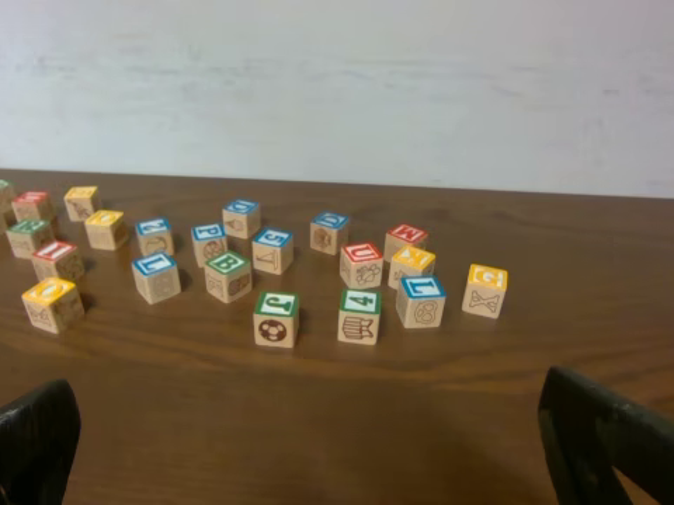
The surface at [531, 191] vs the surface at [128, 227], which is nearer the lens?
the surface at [128, 227]
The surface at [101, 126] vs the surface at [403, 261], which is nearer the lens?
the surface at [403, 261]
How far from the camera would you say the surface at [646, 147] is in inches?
Around 23 inches.
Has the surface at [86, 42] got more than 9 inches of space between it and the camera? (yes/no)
yes
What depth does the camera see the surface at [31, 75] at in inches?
Close to 22 inches.
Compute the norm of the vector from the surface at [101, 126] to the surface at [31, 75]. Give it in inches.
Estimated: 4 inches.
